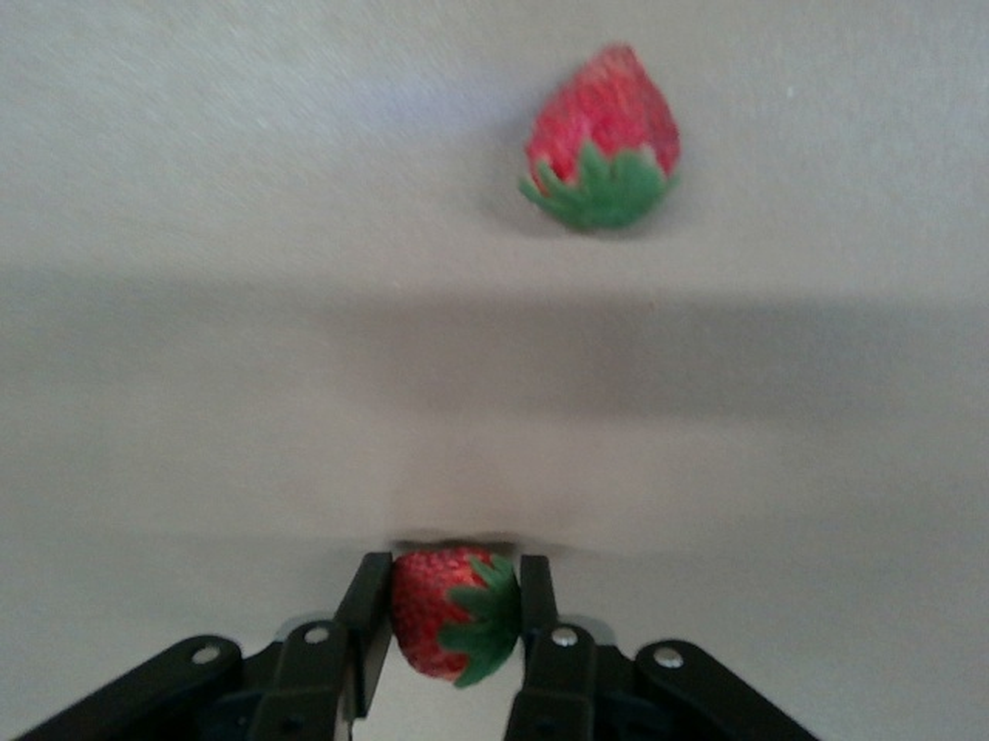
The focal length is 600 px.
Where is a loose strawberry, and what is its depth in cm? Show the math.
Position in the image: (608, 139)
Edge pixels: (544, 210), (661, 93)
Apparent size = √((661 - 544)² + (210 - 93)²) = 165 px
Actual size ≈ 3.1 cm
Distance from the camera = focal length · actual size / apparent size = 600 · 3.1 / 165 = 11.3 cm
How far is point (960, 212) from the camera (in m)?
0.138
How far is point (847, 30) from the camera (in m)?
0.129
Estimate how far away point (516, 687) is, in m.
0.177
